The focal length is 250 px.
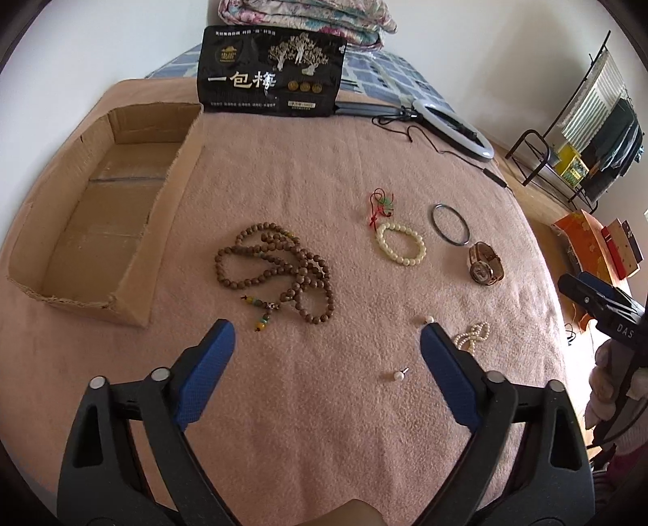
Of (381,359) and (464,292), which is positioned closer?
(381,359)

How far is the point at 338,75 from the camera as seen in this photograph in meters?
0.34

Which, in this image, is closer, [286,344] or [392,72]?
[286,344]

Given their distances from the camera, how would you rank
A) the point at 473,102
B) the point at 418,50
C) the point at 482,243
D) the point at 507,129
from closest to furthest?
the point at 482,243
the point at 418,50
the point at 473,102
the point at 507,129

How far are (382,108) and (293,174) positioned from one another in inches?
10.98

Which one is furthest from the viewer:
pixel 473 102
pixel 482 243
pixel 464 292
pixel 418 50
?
pixel 473 102

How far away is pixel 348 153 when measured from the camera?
1.132 feet

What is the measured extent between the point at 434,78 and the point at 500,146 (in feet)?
3.00

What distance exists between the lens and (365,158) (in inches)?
13.74

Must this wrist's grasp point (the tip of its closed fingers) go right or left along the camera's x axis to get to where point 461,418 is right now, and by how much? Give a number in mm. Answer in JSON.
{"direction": "right", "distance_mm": 48}

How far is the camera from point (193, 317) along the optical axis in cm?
18.3

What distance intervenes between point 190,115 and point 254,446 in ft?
1.17

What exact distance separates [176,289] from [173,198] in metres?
0.09

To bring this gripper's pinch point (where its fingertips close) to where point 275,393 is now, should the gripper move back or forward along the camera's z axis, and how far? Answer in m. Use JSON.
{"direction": "forward", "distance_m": 0.039}

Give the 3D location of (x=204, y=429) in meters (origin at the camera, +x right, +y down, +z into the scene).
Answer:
(-0.092, 0.134, 0.140)

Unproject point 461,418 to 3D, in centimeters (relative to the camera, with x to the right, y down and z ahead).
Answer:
(4.7, 5.6, 6.2)

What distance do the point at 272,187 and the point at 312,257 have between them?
105 millimetres

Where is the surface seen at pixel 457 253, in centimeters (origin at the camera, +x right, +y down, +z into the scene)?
(17.3, -0.2, 29.5)

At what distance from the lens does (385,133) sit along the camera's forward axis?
41.3 centimetres

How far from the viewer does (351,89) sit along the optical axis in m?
0.54

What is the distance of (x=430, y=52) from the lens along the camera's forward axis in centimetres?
109.6

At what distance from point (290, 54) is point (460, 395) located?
44.5 cm

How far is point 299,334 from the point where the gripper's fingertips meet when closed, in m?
0.08

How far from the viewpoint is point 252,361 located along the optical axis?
0.18 m

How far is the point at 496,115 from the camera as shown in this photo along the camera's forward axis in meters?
1.41

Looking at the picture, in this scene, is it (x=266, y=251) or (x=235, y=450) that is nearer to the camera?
(x=235, y=450)

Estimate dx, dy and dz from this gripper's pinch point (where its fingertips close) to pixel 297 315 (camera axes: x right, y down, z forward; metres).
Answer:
(-0.023, 0.016, 0.077)
